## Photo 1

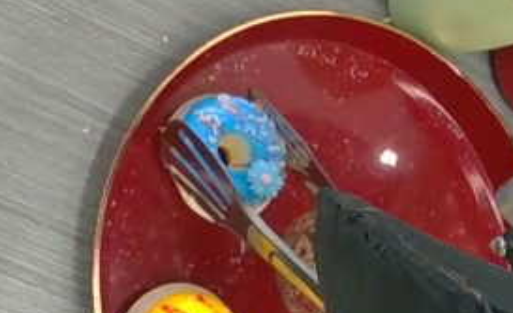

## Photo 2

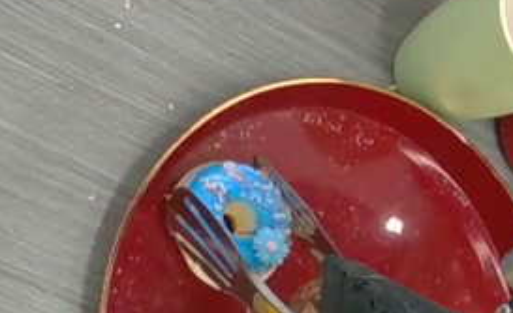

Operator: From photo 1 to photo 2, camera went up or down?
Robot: Up
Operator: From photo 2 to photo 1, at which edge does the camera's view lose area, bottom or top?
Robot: Top
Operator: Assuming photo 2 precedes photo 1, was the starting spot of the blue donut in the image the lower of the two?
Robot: Yes
